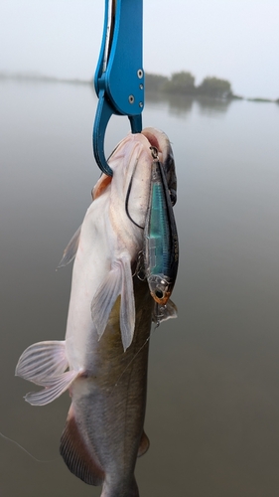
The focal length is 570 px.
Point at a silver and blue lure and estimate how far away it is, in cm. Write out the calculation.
Position in the image: (161, 237)
Edge pixels: (155, 147), (161, 308)
Apparent size = sqrt((161 - 155)**2 + (308 - 147)**2) = 161 px
Real size ~ 10.8 cm
Depth = focal length * real size / apparent size = 570 * 10.8 / 161 = 38.2 cm
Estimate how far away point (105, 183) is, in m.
0.436
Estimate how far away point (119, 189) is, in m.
0.414
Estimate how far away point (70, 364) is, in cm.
47.1
